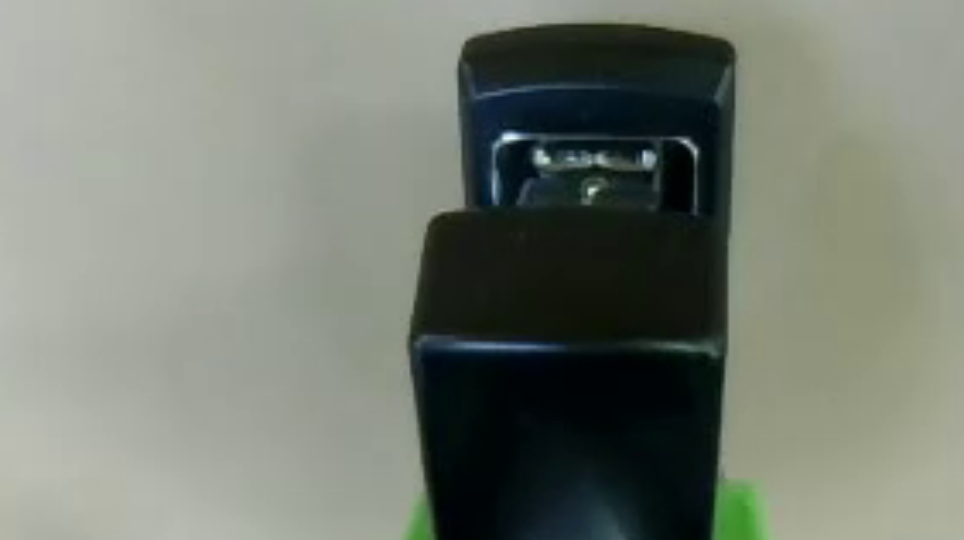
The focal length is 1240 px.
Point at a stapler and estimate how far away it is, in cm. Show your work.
Position in the image: (572, 456)
Endpoints: (422, 445), (720, 454)
Apparent span = sqrt((720 - 422)^2 + (454 - 445)^2) = 298 px
True span ≈ 2.6 cm
Depth = focal length * true span / apparent span = 1240 * 2.6 / 298 = 10.8 cm
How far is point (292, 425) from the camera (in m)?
0.24
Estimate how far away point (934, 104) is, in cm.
18.7
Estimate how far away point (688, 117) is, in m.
0.13
